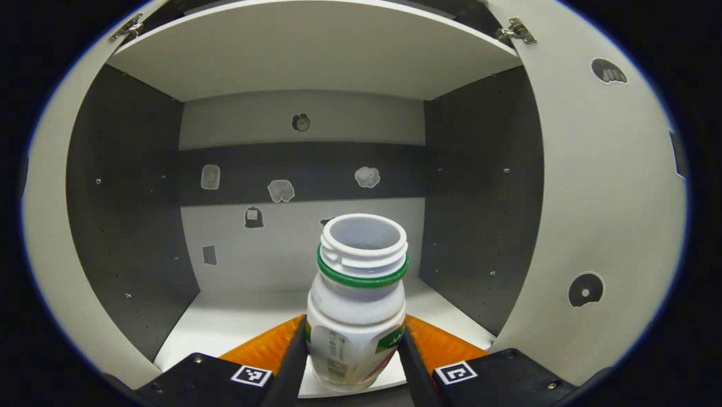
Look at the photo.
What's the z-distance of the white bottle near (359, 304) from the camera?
8.0 centimetres
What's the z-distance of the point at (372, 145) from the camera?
41.6 centimetres
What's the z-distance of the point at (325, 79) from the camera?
32.8 centimetres
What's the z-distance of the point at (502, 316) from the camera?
23.7 centimetres
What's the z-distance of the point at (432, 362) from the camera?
7.1 centimetres
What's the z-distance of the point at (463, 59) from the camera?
22.5 centimetres
